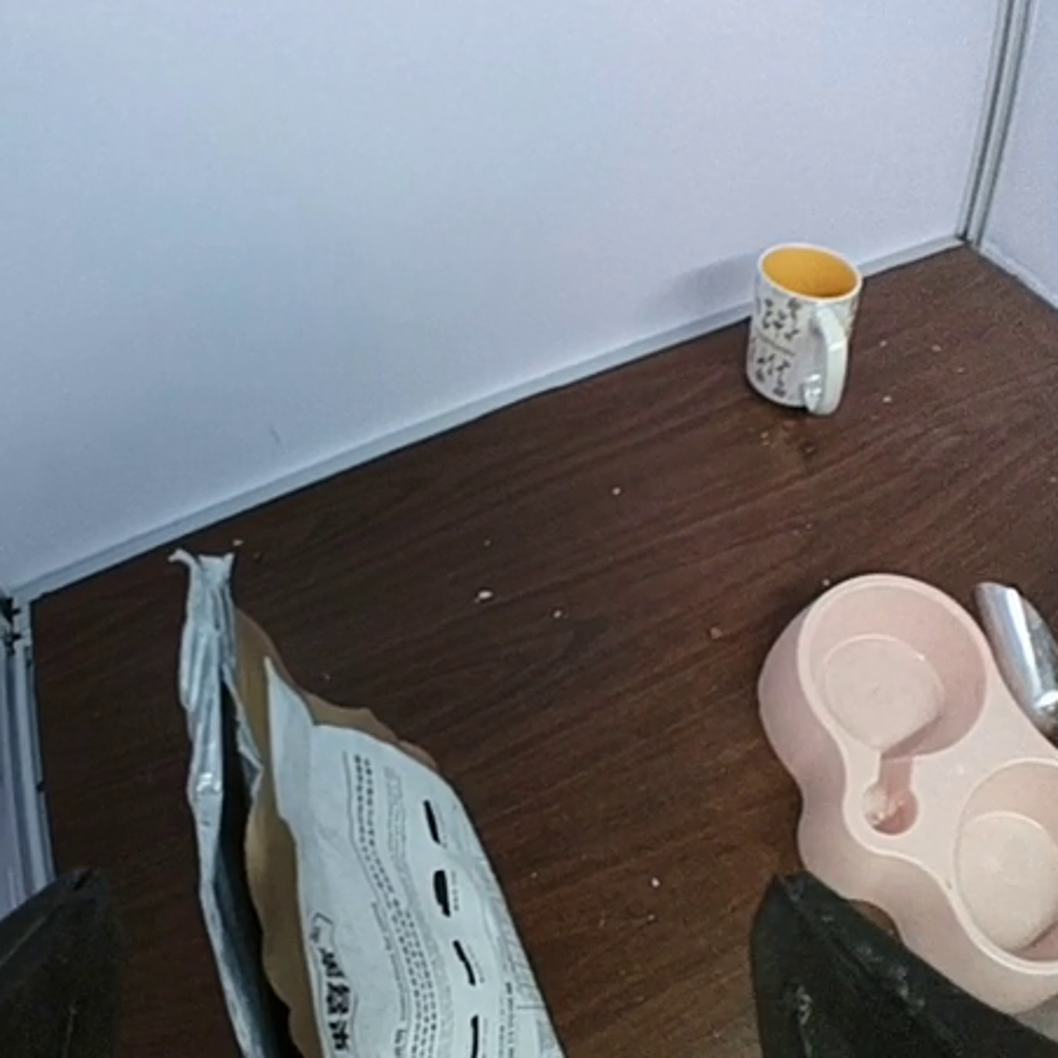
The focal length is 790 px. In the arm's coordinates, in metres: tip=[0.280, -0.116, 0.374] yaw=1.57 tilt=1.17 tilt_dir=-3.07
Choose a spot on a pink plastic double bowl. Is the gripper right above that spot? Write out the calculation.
Pink plastic double bowl: at (949, 818)
Where the gripper would land: below the picture
Offset right in the picture ≈ 0.237 m
Offset up in the picture ≈ 0.093 m
Picture right, in the arm's axes = (cos(yaw), sin(yaw)) = (cos(1.57), sin(1.57)) = (0.001, 1.000)
Picture up, in the arm's axes = (-sin(yaw), cos(yaw)) = (-1.000, 0.001)
Move = offset right × picture right + offset up × picture up = 0.237 × (0.001, 1.000) + 0.093 × (-1.000, 0.001) = (-0.093, 0.237) m
New position = tip + move = (0.280, -0.116) + (-0.093, 0.237) = (0.187, 0.121) m
Length of the move = √((-0.093)² + 0.237²) = 0.255 m
Lined up (within 0.02 m)? 0.255 ≥ 0.02, so no
